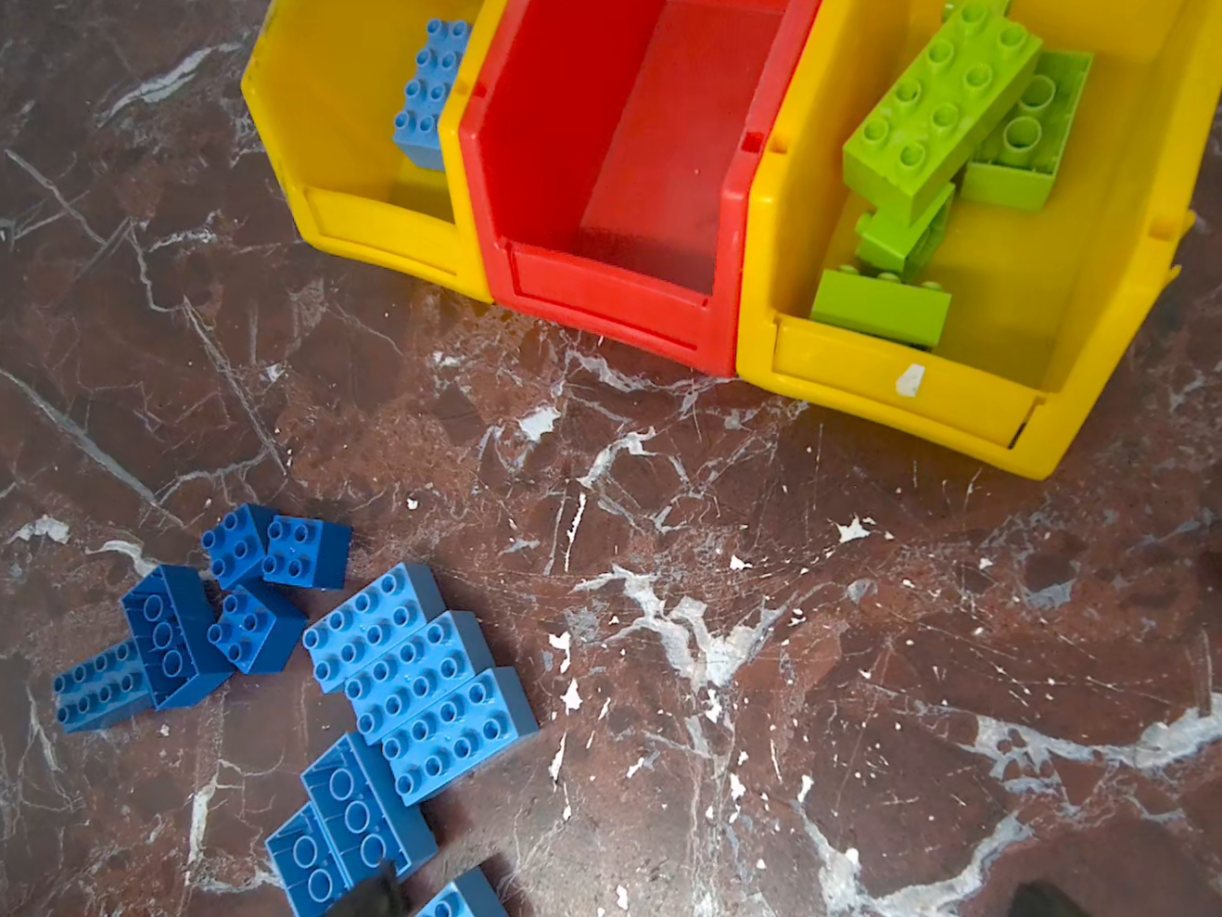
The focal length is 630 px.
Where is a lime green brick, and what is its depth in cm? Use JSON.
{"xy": [894, 247], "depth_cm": 23.3}
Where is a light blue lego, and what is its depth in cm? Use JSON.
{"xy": [399, 602], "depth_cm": 29.5}
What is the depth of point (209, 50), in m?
0.40
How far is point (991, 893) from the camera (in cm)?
23.2
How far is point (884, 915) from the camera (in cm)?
24.1
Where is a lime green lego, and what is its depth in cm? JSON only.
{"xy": [1011, 177], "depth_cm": 23.6}
